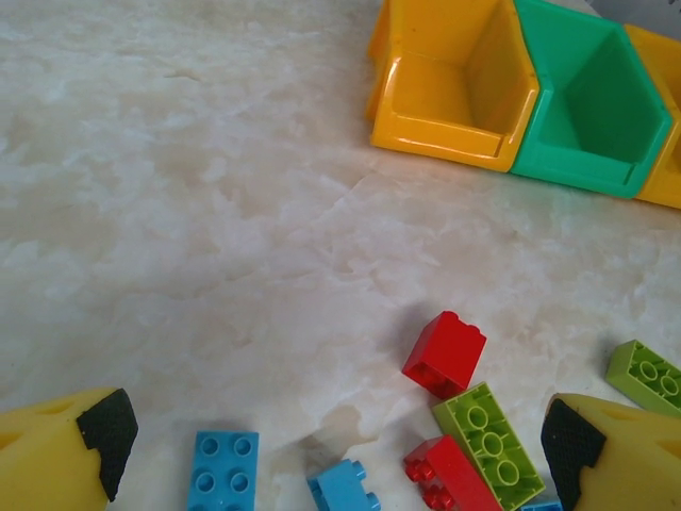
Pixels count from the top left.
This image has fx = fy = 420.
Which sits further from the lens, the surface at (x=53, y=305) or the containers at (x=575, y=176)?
containers at (x=575, y=176)
